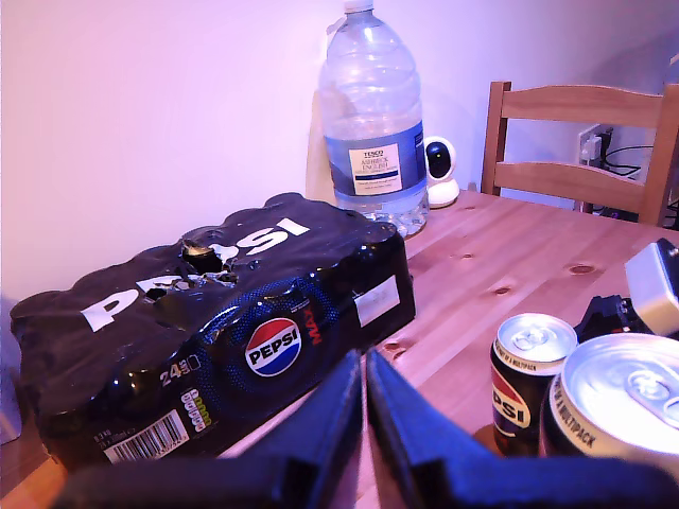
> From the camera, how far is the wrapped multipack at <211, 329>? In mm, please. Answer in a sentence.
The camera is separated from the wrapped multipack at <211, 329> by 427 millimeters.
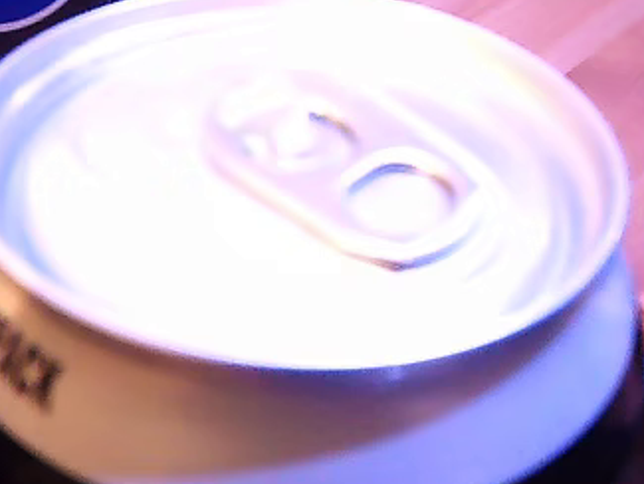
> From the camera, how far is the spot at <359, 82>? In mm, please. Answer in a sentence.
The camera is separated from the spot at <359, 82> by 108 millimeters.
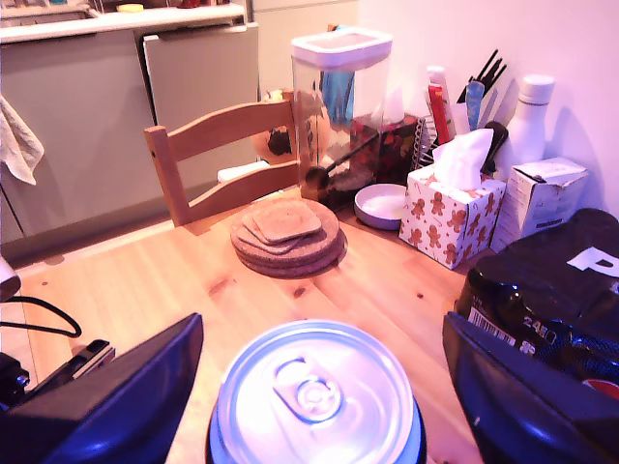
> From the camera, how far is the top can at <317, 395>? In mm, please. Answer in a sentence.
The camera is separated from the top can at <317, 395> by 120 millimeters.
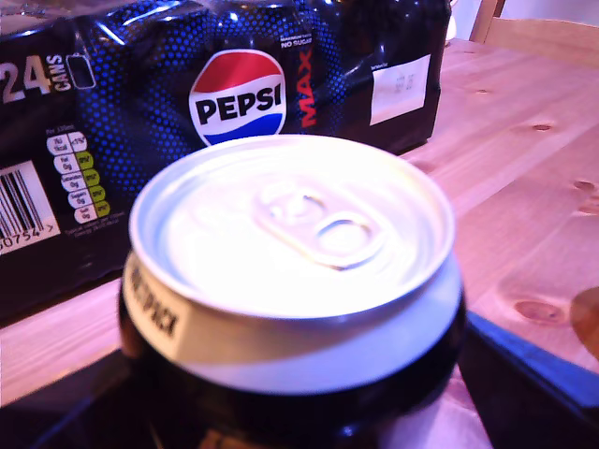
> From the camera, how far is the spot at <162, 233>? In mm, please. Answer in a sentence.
The camera is separated from the spot at <162, 233> by 88 millimeters.
